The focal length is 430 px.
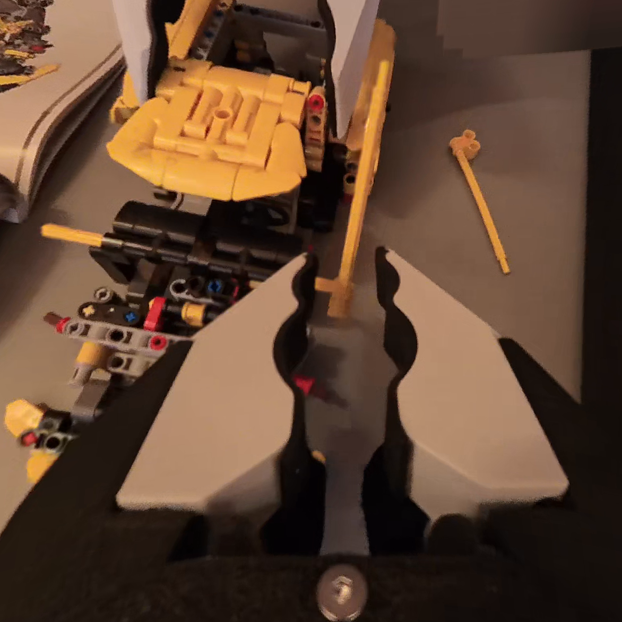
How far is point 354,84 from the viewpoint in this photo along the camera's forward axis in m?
0.165

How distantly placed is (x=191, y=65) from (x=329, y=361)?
134mm

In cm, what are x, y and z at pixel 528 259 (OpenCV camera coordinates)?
(11.6, -2.8, 21.6)

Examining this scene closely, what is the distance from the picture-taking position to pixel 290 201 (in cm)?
17.9

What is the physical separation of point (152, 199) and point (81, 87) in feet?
0.244

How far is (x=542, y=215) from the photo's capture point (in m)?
0.226

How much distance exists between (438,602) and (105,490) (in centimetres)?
5.0

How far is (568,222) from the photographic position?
225 mm

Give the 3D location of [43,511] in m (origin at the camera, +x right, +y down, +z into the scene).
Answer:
(-0.038, 0.029, 0.067)

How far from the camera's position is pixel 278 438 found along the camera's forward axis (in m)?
0.074

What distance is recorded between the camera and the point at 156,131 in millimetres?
158

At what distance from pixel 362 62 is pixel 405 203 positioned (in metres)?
0.083

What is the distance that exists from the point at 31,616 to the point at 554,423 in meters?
0.079

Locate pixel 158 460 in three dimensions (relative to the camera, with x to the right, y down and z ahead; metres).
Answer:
(-0.024, 0.024, 0.072)

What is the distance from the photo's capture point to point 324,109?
17.1 centimetres

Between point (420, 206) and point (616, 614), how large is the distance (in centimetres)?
20.3

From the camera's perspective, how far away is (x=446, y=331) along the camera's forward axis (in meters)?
0.095

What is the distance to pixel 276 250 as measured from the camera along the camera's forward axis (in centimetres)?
16.3
